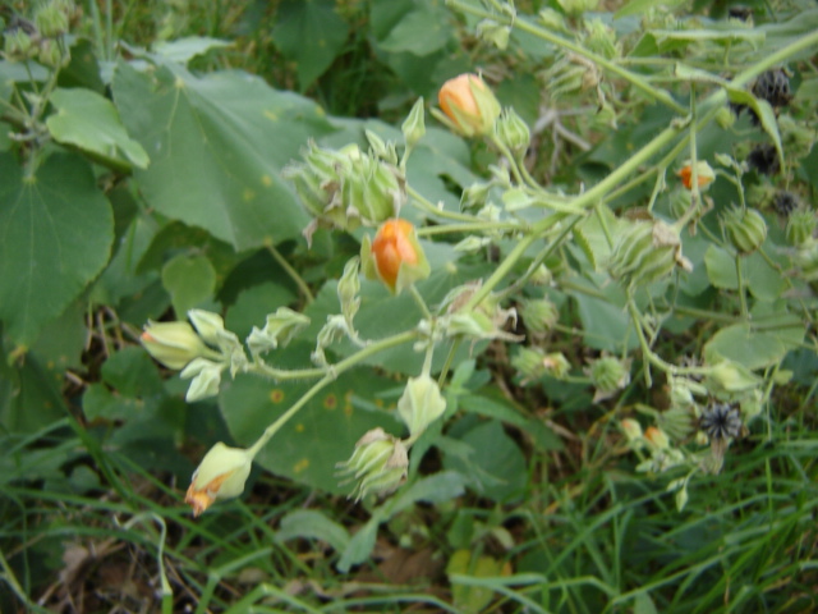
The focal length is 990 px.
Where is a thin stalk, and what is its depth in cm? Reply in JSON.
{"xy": [469, 228], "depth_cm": 23.1}
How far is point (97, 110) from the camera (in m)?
0.331
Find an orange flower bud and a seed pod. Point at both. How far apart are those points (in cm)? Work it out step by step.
Orange flower bud: pixel (395, 256), depth ≈ 21.6 cm
Seed pod: pixel (647, 253), depth ≈ 22.6 cm
Offset in the image plane ≈ 5.8 cm
Depth offset = 22.6 − 21.6 = 1.0 cm
Straight-line distance = √(offset in the image plane² + depth offset²) = √(5.8² + 1.0²) = 5.9 cm
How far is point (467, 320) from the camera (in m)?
0.216
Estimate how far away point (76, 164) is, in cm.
33.9
